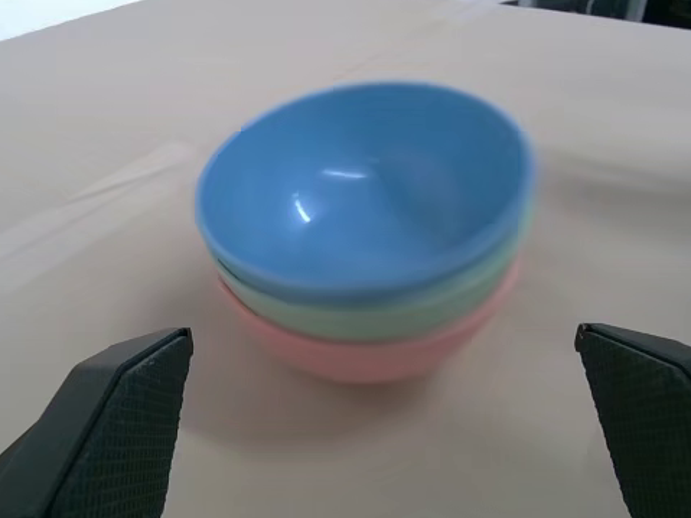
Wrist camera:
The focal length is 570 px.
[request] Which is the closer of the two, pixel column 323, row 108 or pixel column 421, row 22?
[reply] pixel column 323, row 108
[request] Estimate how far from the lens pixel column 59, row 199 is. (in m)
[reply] ~0.386m
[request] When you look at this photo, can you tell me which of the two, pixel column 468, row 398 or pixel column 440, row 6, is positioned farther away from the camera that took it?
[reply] pixel column 440, row 6
